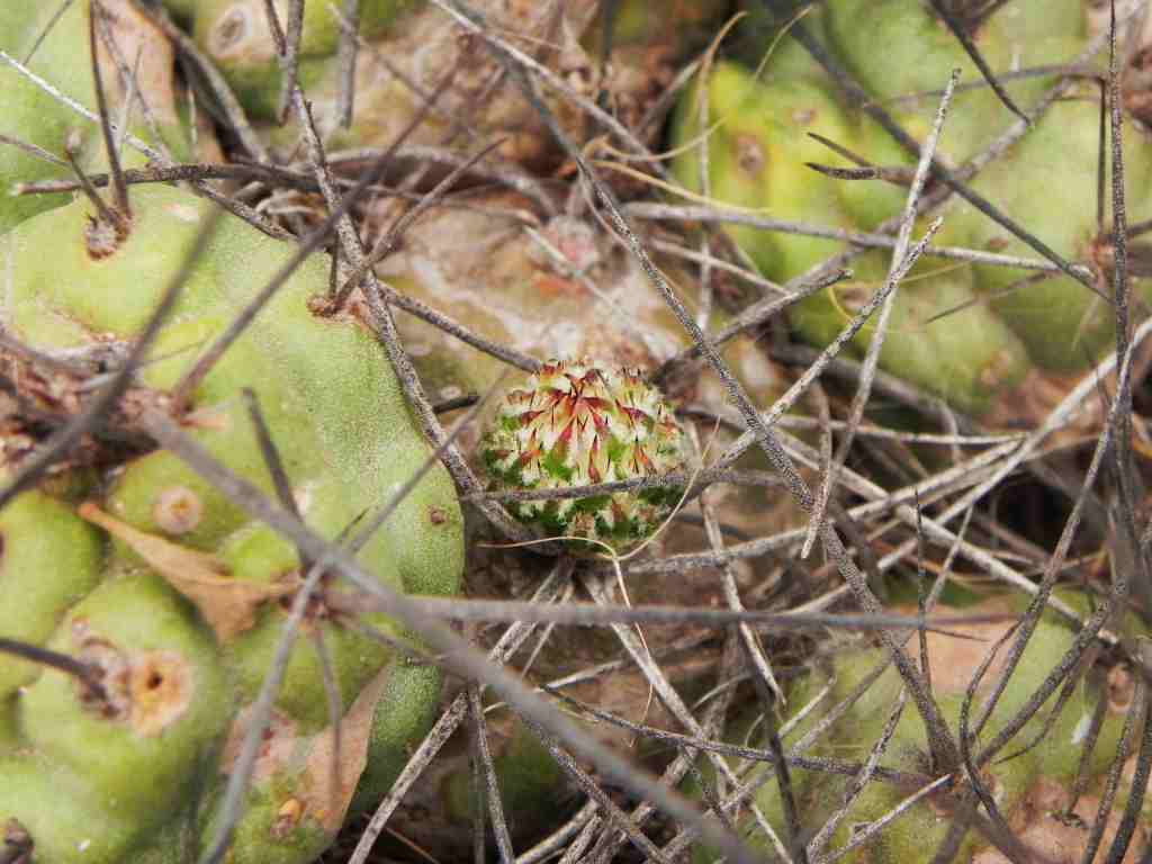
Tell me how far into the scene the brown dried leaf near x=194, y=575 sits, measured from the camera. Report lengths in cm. 16.8 cm
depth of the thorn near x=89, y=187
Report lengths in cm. 17.8 cm
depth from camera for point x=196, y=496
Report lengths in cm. 17.0 cm
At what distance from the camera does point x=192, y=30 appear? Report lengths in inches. 9.5 in
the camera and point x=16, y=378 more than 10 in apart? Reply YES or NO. NO
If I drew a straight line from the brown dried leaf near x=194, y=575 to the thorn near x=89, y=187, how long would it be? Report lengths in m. 0.041 m
